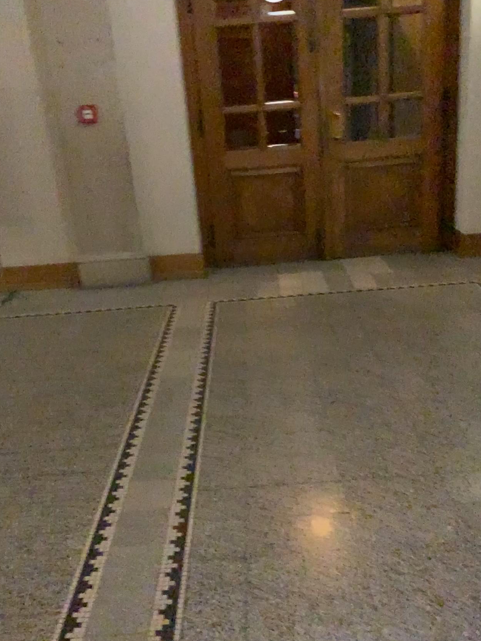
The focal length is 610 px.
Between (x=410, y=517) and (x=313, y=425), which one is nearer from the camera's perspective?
(x=410, y=517)

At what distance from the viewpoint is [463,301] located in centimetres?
439

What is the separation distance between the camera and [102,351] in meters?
4.10

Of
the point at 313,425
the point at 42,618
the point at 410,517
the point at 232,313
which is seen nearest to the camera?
the point at 42,618

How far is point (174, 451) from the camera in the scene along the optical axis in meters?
2.88

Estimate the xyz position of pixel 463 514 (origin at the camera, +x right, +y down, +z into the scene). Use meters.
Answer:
(0.83, 0.72, 2.30)

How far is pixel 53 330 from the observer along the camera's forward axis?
4.54 metres

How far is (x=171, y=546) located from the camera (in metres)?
2.27

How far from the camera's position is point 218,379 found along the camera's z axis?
11.7ft

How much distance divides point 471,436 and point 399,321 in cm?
147

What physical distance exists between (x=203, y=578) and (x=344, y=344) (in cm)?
206

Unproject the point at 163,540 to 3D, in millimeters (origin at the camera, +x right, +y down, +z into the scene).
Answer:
(-285, 814, 2313)

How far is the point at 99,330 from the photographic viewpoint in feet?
14.6

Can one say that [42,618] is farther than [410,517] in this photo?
No

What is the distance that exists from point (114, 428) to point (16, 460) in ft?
1.56

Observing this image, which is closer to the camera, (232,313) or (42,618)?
(42,618)

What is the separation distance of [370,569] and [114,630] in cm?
85

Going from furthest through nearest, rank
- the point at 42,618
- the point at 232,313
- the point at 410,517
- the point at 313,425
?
the point at 232,313
the point at 313,425
the point at 410,517
the point at 42,618

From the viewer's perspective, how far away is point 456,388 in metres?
3.24

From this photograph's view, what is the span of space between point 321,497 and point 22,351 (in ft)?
8.46

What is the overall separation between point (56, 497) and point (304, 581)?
3.71 feet

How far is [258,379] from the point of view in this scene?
11.5 feet

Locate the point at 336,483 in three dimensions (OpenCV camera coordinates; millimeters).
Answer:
(394, 669, 2550)
